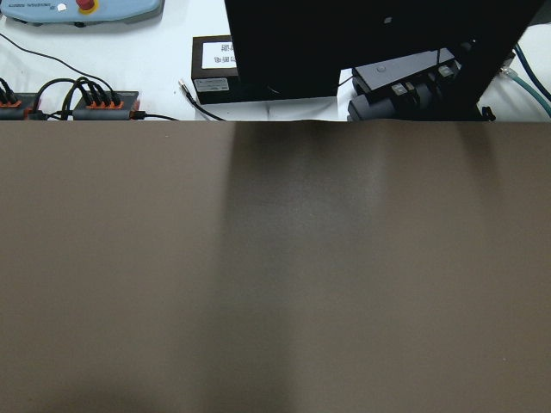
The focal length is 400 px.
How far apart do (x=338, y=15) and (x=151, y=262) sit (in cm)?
34.2

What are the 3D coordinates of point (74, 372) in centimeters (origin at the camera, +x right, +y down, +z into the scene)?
(-21.8, 18.1, 42.8)

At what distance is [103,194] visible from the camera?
50.1cm

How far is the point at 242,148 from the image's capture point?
51.3 centimetres

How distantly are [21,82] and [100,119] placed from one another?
204mm

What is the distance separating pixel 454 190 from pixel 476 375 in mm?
206

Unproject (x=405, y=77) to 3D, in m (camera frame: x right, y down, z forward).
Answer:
(0.178, -0.177, 0.553)

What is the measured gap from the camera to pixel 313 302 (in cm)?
44.1

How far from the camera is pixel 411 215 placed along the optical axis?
1.545 ft

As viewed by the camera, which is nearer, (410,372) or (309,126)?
(410,372)

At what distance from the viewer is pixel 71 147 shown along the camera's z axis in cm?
52.7

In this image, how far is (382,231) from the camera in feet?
1.528

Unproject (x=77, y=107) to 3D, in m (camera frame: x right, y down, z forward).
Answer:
(-0.318, -0.156, 0.638)

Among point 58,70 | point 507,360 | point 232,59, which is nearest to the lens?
point 507,360

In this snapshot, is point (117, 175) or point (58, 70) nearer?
point (117, 175)

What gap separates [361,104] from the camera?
564 mm

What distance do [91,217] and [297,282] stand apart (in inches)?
10.43

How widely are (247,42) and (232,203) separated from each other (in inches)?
7.29

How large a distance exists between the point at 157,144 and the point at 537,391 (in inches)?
20.16

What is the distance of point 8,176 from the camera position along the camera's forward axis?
516mm

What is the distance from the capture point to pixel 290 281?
1.477 feet

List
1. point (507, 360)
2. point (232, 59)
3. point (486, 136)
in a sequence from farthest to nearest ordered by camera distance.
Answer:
point (232, 59) > point (486, 136) > point (507, 360)

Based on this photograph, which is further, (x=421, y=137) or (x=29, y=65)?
(x=29, y=65)
